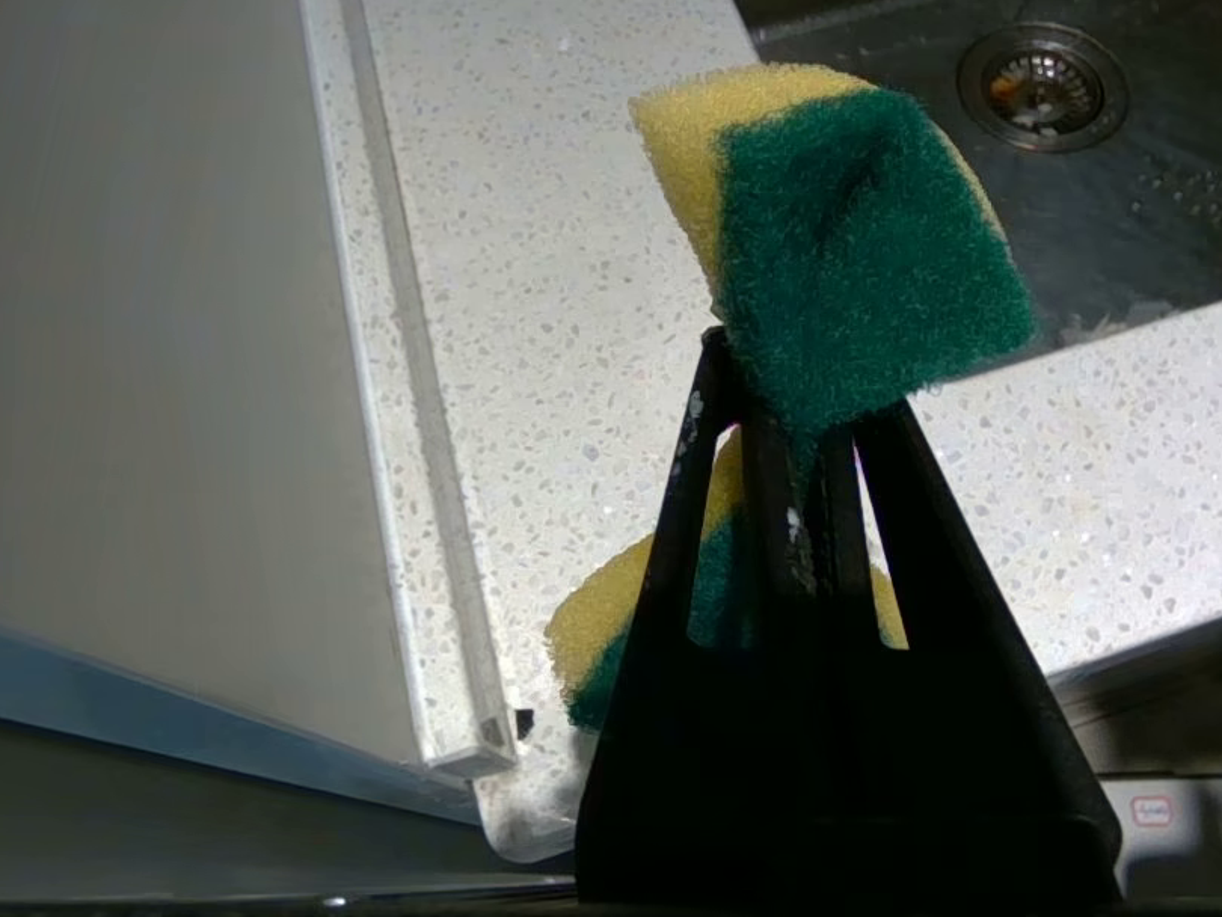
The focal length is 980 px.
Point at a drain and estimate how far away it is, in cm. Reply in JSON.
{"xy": [1038, 77], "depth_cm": 68.3}
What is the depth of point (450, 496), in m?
0.305
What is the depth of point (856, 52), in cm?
69.7
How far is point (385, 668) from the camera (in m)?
0.242
